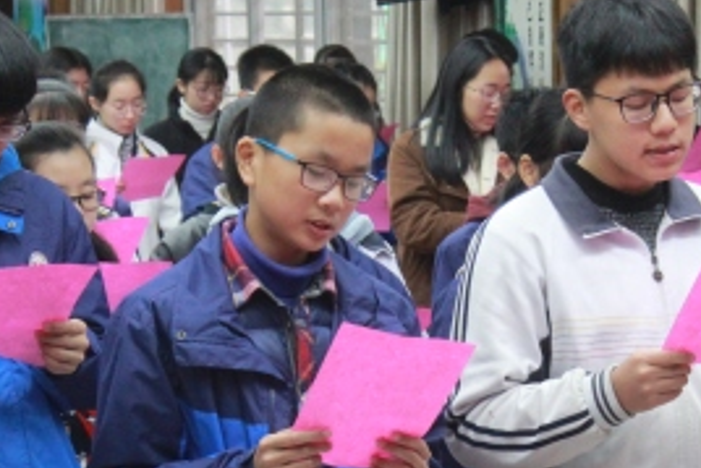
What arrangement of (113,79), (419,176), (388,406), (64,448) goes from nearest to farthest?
(388,406) → (64,448) → (419,176) → (113,79)

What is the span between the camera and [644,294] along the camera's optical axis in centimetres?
280

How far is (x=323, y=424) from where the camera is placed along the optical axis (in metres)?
2.53

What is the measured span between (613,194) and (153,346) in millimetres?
578

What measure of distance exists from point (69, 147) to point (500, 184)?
888 millimetres

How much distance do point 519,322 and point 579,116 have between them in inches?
10.8

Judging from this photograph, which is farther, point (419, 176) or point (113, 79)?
point (113, 79)

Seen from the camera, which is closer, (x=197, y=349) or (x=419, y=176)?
(x=197, y=349)

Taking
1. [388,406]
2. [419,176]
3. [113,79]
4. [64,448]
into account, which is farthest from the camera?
[113,79]

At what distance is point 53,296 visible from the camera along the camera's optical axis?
3.17 metres

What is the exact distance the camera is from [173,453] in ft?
8.87

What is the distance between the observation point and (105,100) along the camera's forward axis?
9.18 metres

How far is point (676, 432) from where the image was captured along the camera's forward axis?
2.77 m

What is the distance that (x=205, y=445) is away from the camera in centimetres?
270

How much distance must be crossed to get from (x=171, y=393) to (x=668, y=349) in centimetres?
55

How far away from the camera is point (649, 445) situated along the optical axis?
2.77 metres

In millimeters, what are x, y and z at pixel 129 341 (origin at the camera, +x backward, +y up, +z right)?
(-2699, -120, -247)

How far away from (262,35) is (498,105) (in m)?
6.19

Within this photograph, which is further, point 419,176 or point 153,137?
point 153,137

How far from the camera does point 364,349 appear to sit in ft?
8.19

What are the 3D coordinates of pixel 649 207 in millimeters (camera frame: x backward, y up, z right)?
(-2854, 31, 355)

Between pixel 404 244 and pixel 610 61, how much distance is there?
3.27 m

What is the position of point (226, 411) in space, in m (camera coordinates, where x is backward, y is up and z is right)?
(-2.71, -0.20, -0.14)
